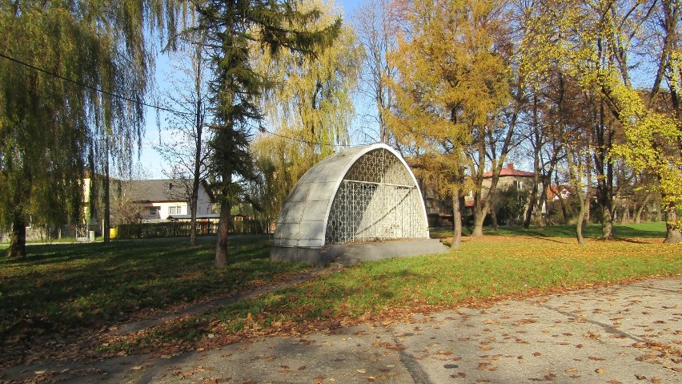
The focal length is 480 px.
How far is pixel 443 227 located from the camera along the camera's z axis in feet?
166

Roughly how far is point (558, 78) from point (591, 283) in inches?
823

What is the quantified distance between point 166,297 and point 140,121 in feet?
28.4

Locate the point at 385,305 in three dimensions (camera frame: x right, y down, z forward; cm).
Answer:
(85, 216, 926)

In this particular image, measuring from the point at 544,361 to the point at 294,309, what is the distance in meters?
4.63

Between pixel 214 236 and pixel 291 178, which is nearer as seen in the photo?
pixel 291 178

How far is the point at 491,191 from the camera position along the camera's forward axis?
32938 mm

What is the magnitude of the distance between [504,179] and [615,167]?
35.0 metres

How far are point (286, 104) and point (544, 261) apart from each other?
51.7ft

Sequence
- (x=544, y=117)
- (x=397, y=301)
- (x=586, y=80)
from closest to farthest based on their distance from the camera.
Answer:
(x=397, y=301)
(x=586, y=80)
(x=544, y=117)

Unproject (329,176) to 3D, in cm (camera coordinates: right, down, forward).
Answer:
(-41, -54, 1730)

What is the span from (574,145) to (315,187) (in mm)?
15766

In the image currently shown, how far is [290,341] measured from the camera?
6.86 metres

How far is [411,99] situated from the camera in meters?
22.4

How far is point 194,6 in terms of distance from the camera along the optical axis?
15.0 metres

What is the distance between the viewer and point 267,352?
20.9ft

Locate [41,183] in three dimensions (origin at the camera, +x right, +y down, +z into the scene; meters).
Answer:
(-9.30, -0.25, 15.02)

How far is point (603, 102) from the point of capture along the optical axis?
25438 mm

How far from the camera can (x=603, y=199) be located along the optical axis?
28.1 metres

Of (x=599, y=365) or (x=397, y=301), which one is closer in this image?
(x=599, y=365)

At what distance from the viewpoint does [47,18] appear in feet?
49.4

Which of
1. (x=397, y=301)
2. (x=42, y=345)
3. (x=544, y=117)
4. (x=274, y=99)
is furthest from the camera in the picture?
(x=544, y=117)

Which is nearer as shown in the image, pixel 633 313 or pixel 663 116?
pixel 633 313
